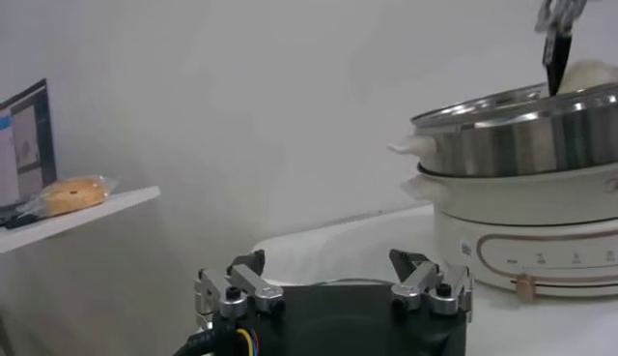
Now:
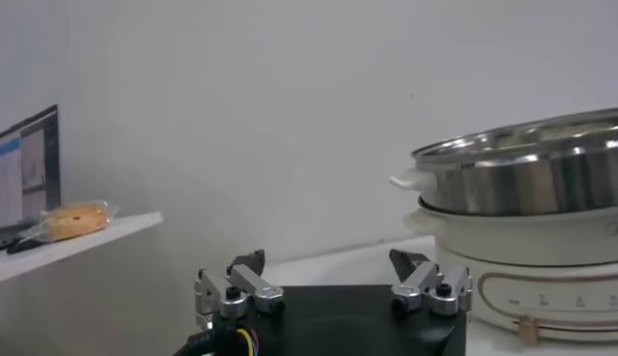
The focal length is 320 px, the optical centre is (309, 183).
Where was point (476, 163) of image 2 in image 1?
[476, 124]
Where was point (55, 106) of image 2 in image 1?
[44, 81]
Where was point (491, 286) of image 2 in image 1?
[489, 248]
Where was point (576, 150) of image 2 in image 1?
[578, 106]
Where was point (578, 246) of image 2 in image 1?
[577, 203]
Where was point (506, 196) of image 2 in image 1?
[505, 157]
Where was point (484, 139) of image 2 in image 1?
[484, 105]
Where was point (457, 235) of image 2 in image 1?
[455, 199]
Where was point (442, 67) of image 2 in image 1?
[441, 32]
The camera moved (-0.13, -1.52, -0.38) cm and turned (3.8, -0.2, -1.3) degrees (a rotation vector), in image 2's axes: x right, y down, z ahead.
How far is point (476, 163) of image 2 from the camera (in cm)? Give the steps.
In image 1: (476, 124)
Lens distortion: small
Without the rotation = (476, 124) rotated by (-3.8, 0.2, 1.3) degrees = (477, 149)
Parallax in y = 149 - 163 = -14 px
Pixels from centre = 149 - 183 = -34 px
Depth = (focal length × move down - pixels from centre × move ahead) / parallax = (320 × (-1.52) - (-34) × (-0.38)) / (-14) = (-486.4 - 12.92) / (-14) = -499.32 / (-14) = 35.7 cm
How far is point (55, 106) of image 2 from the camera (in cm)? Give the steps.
In image 1: (44, 81)
Lens distortion: small
Without the rotation = (44, 81) rotated by (-3.8, 0.2, 1.3) degrees = (53, 98)
Parallax in y = 98 - 106 = -8 px, too small to triangulate
Depth ≈ 64.1 cm
